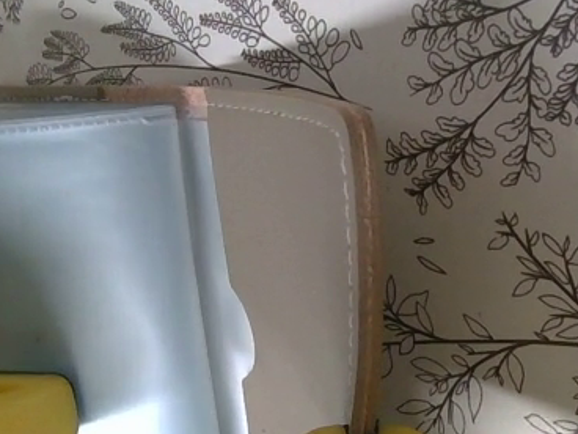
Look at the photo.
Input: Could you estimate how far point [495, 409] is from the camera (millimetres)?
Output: Approximately 104 millimetres.
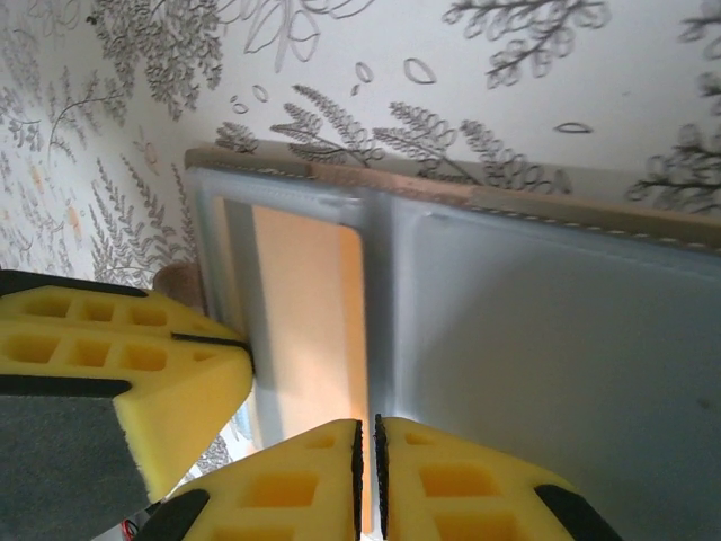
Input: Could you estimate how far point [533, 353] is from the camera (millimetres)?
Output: Approximately 75 millimetres.
